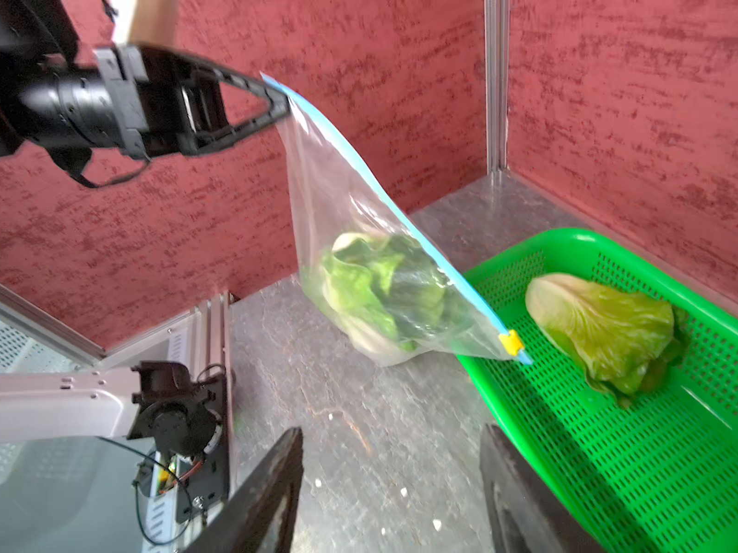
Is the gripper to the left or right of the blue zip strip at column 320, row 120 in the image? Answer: right
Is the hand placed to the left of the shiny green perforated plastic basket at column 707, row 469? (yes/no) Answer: yes
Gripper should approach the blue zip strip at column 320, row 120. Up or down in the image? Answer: up
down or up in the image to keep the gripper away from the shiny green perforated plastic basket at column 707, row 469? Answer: up
